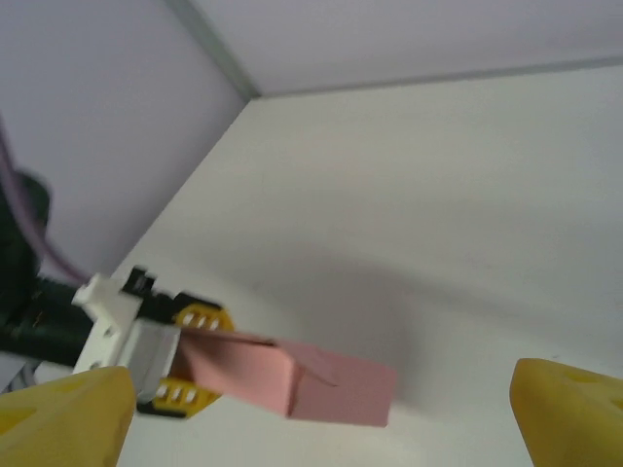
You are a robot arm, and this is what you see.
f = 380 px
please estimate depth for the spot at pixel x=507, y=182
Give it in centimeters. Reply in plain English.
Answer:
Along the camera's viewing axis, the spot at pixel x=507, y=182 is 39.2 cm out.
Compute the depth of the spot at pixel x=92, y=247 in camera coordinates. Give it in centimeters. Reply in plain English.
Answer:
From the viewpoint of this photo, the spot at pixel x=92, y=247 is 72.3 cm away.
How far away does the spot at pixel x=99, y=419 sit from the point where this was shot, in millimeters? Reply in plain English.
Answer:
In camera coordinates, the spot at pixel x=99, y=419 has a depth of 81 mm.
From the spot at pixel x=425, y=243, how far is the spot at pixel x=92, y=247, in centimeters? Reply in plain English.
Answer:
Taking depth into account, the spot at pixel x=425, y=243 and the spot at pixel x=92, y=247 are 63.0 cm apart.
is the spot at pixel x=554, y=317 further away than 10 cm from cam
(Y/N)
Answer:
Y.
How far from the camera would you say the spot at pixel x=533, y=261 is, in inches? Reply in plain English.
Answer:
The spot at pixel x=533, y=261 appears at a camera distance of 13.1 in.
